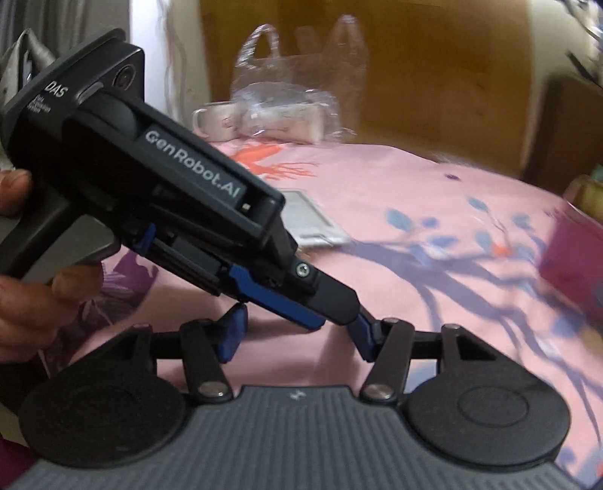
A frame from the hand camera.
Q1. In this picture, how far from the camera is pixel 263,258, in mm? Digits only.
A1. 91

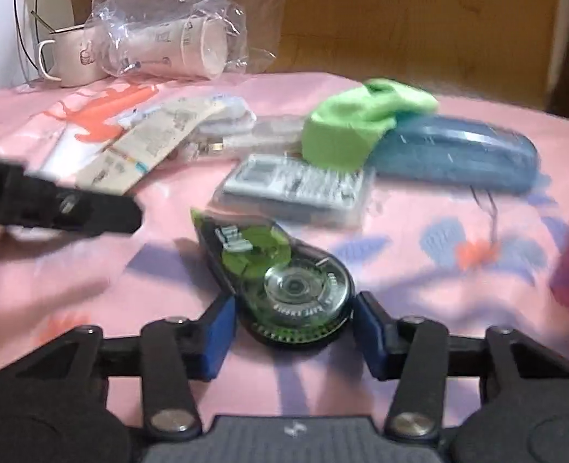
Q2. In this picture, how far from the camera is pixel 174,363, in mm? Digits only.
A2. 76

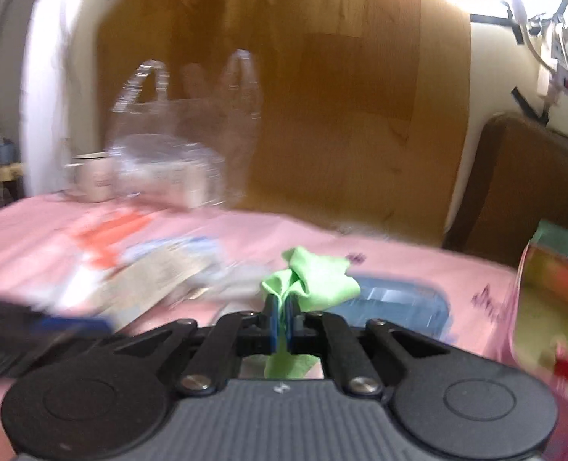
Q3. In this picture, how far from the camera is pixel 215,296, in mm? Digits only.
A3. 257

